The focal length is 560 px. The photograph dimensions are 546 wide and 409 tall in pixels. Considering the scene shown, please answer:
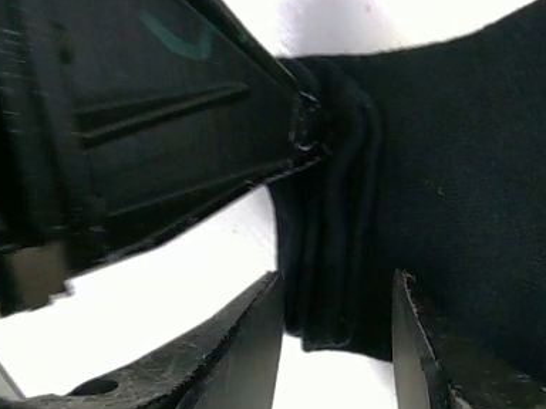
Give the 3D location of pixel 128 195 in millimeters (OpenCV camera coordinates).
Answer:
(-27, -2, 110)

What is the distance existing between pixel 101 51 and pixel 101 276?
131mm

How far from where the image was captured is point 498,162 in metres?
0.14

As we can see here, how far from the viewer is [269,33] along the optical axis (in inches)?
6.68

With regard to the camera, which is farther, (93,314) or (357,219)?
(93,314)

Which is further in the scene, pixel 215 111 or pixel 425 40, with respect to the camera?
pixel 425 40

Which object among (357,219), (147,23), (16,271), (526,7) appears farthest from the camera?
(357,219)

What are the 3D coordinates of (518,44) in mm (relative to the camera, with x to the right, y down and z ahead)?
(61, -40, 132)

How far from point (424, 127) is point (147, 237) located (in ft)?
0.26

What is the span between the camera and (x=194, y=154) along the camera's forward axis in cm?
12.2

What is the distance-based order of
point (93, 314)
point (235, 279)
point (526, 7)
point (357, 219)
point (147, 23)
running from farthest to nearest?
1. point (93, 314)
2. point (235, 279)
3. point (357, 219)
4. point (526, 7)
5. point (147, 23)

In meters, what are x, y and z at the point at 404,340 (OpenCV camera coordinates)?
(0.027, 0.028, 0.111)

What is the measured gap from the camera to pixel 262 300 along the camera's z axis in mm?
122

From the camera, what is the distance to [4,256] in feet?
0.26

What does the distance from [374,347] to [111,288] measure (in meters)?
0.11

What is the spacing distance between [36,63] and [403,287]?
0.09 m

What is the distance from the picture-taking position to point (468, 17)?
13.8cm

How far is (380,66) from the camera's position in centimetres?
15.2

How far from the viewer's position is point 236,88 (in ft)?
0.42

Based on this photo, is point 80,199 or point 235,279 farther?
point 235,279

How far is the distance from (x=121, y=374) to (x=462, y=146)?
0.325ft

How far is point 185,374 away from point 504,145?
0.10m

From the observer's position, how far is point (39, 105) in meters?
0.09
